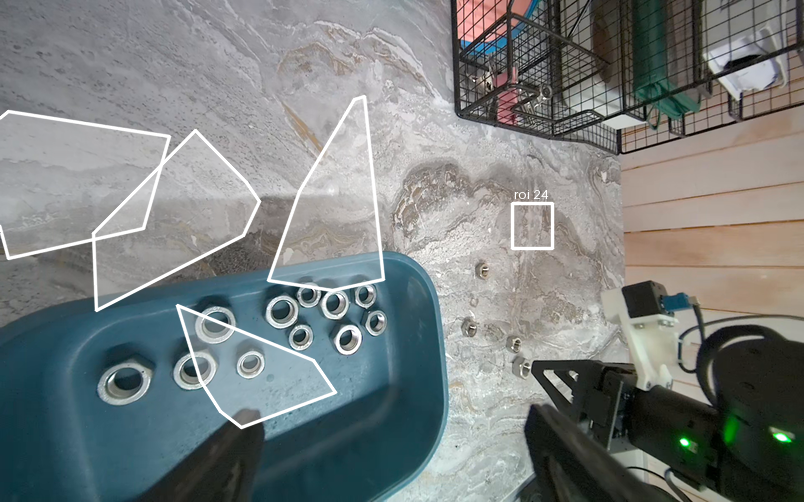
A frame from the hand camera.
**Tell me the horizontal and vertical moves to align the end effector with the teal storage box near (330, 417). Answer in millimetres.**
55 left, 136 down

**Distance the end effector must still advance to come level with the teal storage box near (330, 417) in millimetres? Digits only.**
95

